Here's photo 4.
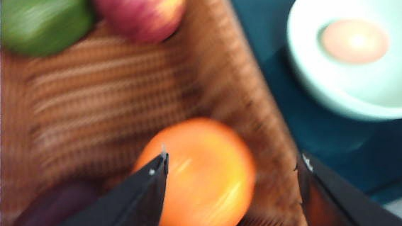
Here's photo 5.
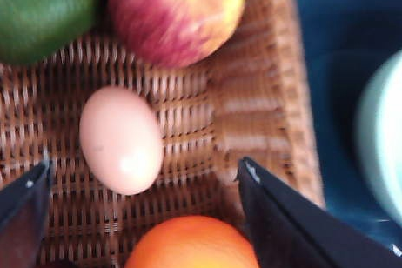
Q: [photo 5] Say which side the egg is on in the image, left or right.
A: left
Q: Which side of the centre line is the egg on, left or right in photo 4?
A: right
